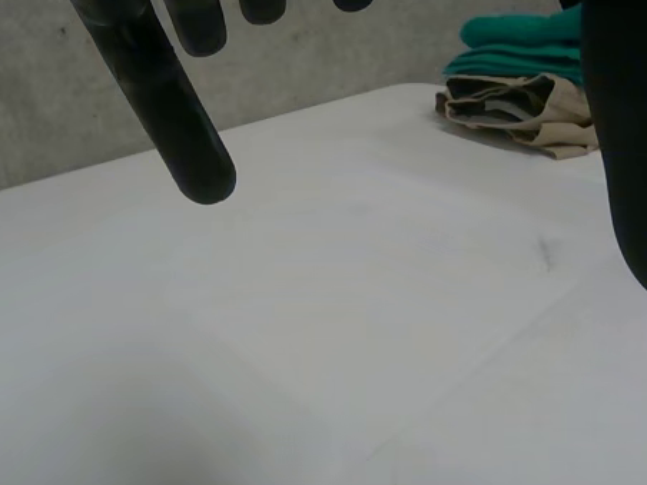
sensor-to-green towel located at x=531, y=32 distance:
22.4 in
3D distance between the green towel located at x=531, y=32 and the point at x=548, y=302:
13.8 in
the point at x=548, y=302 distance from lens:
13.7 in
the point at x=465, y=239 distance to camera:
16.9 in
the point at x=465, y=239–the point at x=411, y=199 distance:
3.5 in
